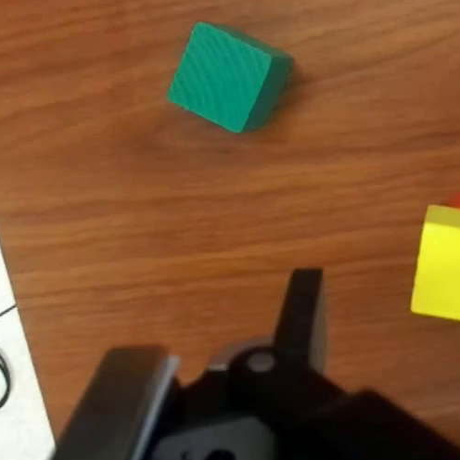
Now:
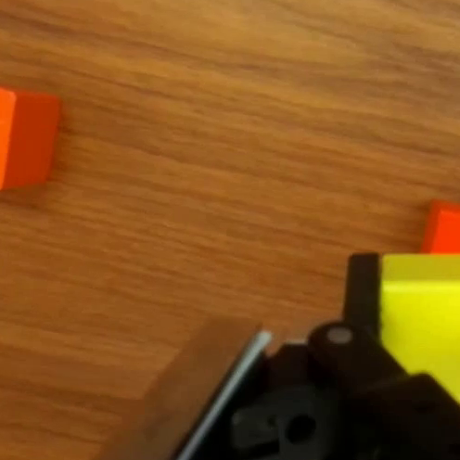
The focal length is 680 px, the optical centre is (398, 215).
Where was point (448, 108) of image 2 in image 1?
out of view
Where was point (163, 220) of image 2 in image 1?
out of view
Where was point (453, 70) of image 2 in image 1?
out of view
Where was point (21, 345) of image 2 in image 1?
out of view
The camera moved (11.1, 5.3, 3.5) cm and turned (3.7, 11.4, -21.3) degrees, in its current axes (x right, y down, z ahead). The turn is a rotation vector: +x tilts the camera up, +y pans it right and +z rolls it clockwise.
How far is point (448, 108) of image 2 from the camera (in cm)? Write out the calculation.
Same point in image 1: out of view, so can't triangulate
Depth by eye ≈ 23.5 cm
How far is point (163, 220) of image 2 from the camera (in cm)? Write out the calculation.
Same point in image 1: out of view, so can't triangulate
Depth by eye ≈ 23.8 cm
